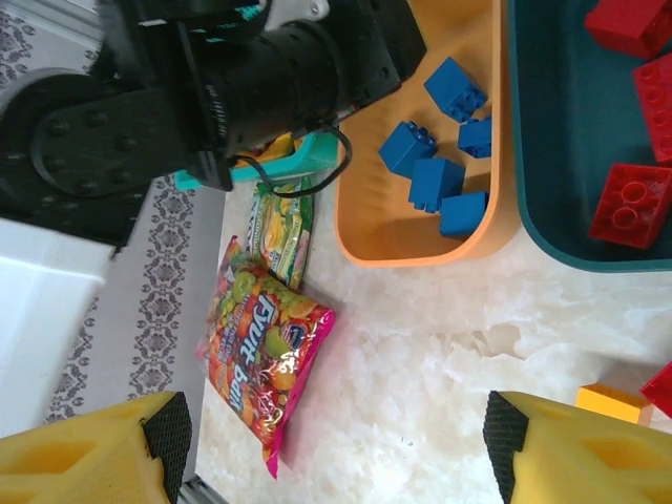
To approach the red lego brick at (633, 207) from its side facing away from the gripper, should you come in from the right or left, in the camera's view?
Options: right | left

right

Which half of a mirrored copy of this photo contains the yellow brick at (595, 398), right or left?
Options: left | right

left

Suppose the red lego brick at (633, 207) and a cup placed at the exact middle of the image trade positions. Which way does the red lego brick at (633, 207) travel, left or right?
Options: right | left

left

